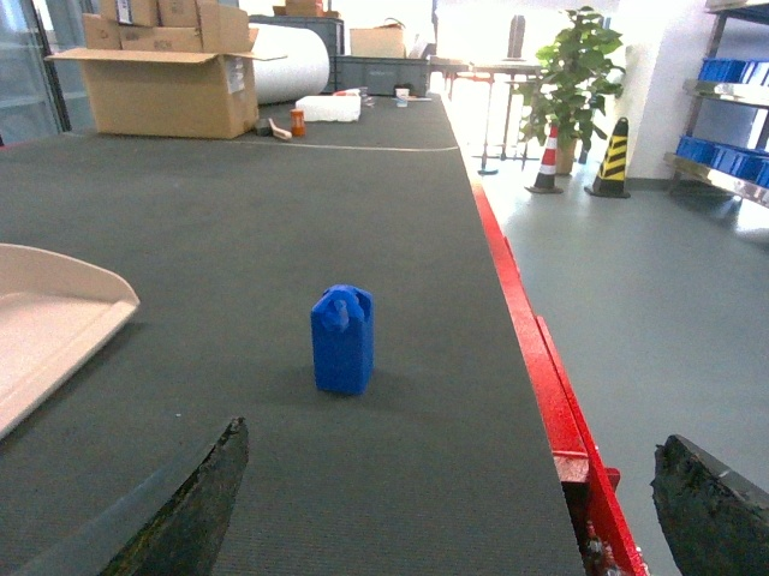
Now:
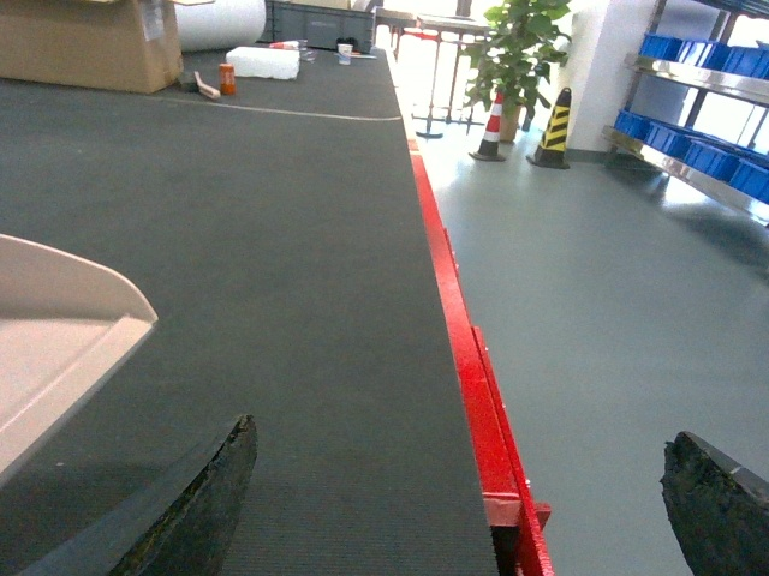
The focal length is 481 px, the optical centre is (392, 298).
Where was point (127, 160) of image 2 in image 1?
[215, 190]
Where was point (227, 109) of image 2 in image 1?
[298, 148]
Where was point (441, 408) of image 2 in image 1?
[508, 380]
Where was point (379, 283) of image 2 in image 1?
[444, 282]
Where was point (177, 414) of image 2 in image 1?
[269, 381]
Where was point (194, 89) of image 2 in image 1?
[268, 133]
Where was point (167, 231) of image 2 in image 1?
[252, 244]
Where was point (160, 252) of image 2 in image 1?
[247, 260]
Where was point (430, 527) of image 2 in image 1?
[502, 474]
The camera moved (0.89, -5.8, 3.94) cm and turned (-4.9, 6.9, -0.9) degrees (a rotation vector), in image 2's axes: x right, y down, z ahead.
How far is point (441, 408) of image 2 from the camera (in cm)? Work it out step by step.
In image 1: (508, 380)
Lens distortion: small
Without the rotation = (508, 380) rotated by (4.9, -6.9, 0.9) degrees = (446, 338)
Parallax in y = 338 - 408 = -70 px
Pixels from centre = 338 - 298 = 40 px
Depth = (focal length * move down - pixels from centre * move ahead) / parallax = (481 * (-5.8) - 40 * 3.94) / (-70) = (-2789.8 - 157.6) / (-70) = -2947.4 / (-70) = 42.1 cm
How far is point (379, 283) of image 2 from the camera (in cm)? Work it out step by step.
In image 1: (444, 282)
Lens distortion: small
Without the rotation = (444, 282) rotated by (4.9, -6.9, 0.9) degrees = (387, 241)
Parallax in y = 241 - 283 = -42 px
Pixels from centre = 241 - 298 = -57 px
Depth = (focal length * move down - pixels from centre * move ahead) / parallax = (481 * (-5.8) - (-57) * 3.94) / (-42) = (-2789.8 - (-224.58)) / (-42) = -2565.22 / (-42) = 61.1 cm
